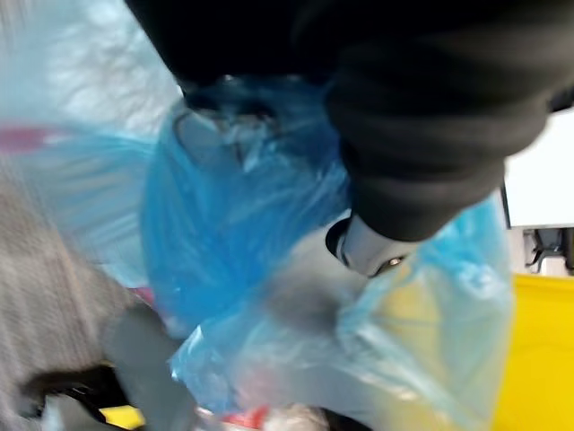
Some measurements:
1. If I'm looking through this camera, how far away is the point at x=434, y=312, in m?
0.159 m
2. If I'm looking through this camera, how far away is the blue bag at x=241, y=233, in m?
0.141 m
3. If I'm looking through this camera, how far away is the point at x=328, y=304, in m?
0.149 m
4. If I'm looking through this camera, how far away is the point at x=442, y=325, in m?
0.180 m
